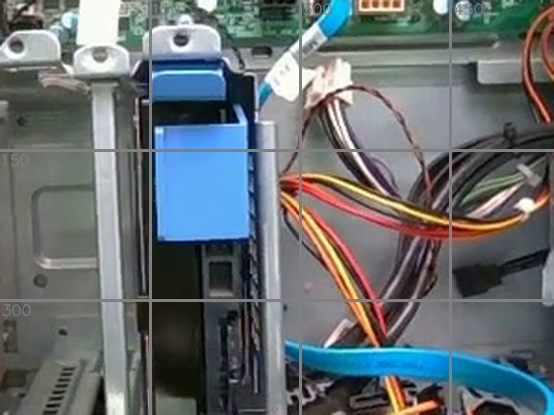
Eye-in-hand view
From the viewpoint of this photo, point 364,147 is 11.8 in away.
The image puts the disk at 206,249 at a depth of 6.7 in.
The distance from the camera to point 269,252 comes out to 7.0 in.
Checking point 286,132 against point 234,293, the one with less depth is point 234,293.
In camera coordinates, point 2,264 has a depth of 12.2 in.
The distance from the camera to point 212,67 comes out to 6.4 in.
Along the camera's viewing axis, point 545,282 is 11.4 in out.
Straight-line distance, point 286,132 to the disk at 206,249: 6.0 in.
